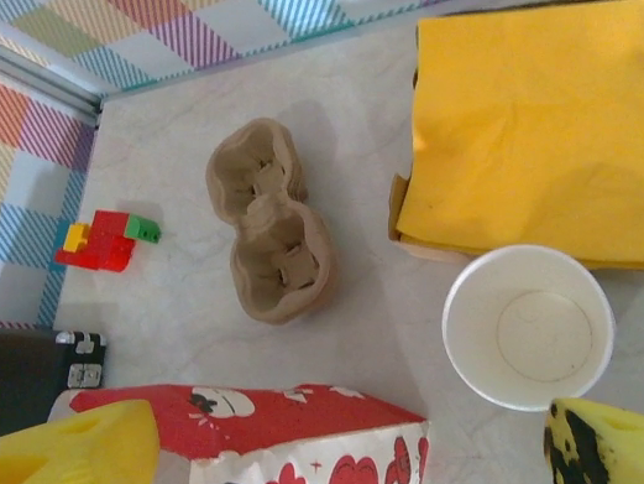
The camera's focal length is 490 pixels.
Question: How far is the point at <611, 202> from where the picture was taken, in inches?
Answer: About 13.4 inches.

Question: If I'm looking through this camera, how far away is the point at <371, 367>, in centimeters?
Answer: About 45.0 centimeters.

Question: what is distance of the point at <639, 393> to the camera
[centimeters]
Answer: About 33.5 centimeters.

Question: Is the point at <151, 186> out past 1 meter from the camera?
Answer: No.

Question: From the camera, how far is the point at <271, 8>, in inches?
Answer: About 22.5 inches.

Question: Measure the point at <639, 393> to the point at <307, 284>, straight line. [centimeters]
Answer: About 29.4 centimeters.

